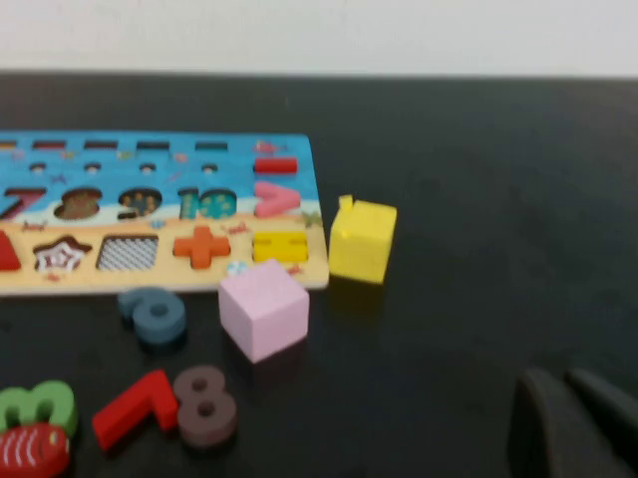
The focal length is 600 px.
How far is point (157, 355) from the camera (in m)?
0.279
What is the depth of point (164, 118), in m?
0.479
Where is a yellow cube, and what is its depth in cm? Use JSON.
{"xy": [363, 240], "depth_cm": 32.1}
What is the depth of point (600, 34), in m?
0.620
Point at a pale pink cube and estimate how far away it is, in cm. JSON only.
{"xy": [264, 307], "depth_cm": 27.0}
